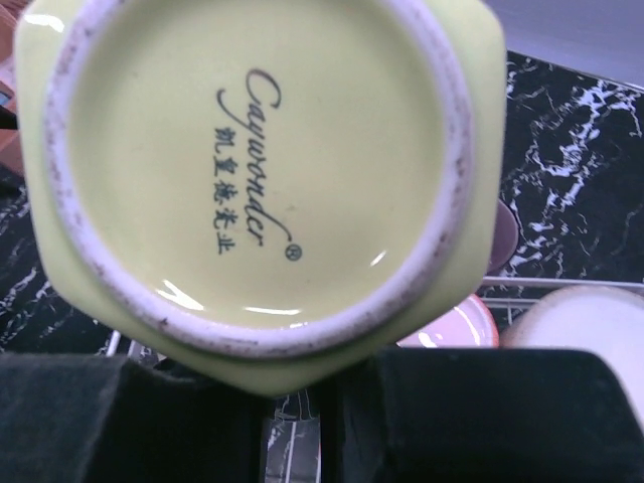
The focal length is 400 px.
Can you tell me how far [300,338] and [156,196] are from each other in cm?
3.3

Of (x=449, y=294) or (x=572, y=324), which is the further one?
(x=572, y=324)

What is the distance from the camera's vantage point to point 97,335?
461 millimetres

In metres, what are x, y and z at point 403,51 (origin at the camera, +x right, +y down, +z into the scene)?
(0.012, -0.030, 0.061)

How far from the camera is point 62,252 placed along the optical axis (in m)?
0.06

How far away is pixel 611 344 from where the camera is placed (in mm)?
226

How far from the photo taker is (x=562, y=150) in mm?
459

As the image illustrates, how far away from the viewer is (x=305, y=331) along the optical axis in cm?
6.3

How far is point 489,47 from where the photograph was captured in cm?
6.4

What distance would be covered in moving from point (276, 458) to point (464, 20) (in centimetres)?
39.9

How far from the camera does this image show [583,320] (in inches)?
9.24

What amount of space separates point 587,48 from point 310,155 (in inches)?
23.21

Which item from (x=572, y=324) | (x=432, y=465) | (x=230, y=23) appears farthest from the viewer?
(x=572, y=324)

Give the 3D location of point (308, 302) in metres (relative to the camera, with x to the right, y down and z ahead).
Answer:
(-0.002, 0.009, 0.065)

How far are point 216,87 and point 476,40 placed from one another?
0.04 metres

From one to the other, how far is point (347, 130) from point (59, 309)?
1.783ft

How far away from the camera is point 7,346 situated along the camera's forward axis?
18.75 inches

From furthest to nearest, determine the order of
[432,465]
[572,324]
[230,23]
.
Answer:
[572,324] → [230,23] → [432,465]

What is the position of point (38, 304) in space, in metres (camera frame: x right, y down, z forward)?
(-0.358, 0.074, 0.493)

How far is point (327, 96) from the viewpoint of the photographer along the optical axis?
0.207 feet

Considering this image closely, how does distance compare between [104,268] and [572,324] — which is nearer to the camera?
[104,268]

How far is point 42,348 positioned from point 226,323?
0.53 metres

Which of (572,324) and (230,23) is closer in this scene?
(230,23)
